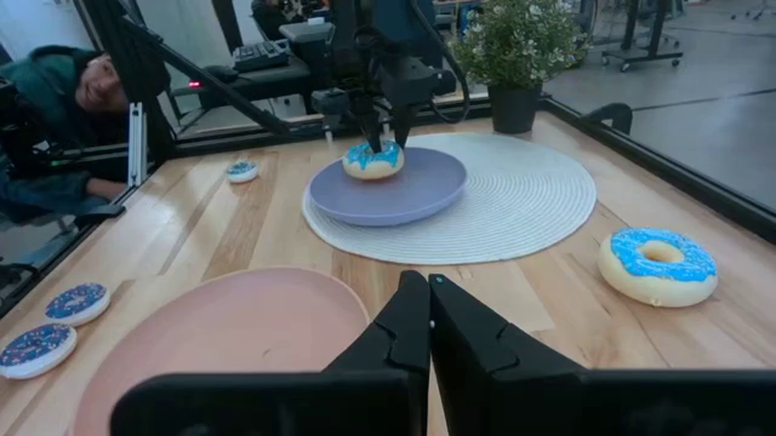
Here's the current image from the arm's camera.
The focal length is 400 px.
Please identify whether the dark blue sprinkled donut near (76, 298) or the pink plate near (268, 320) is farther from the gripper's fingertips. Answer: dark blue sprinkled donut
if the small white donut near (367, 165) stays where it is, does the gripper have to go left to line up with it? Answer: Yep.
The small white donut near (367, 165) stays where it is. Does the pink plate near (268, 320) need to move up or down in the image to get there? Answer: up
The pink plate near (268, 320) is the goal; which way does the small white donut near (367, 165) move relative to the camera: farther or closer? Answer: closer
